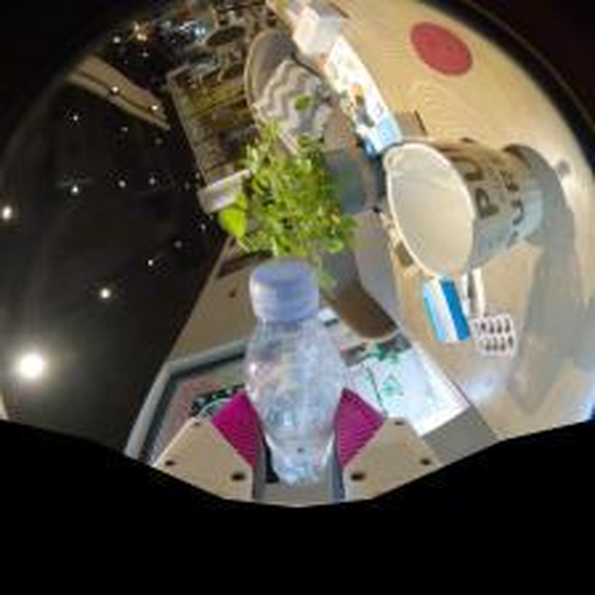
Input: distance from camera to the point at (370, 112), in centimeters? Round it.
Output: 29 cm.
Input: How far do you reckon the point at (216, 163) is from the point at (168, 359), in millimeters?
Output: 5382 mm.
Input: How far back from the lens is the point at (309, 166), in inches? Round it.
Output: 11 in.
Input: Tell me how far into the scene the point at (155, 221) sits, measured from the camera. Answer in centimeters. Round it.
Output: 337 cm.
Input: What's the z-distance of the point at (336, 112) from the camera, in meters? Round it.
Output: 0.81 m.
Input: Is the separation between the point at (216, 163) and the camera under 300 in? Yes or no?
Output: Yes.
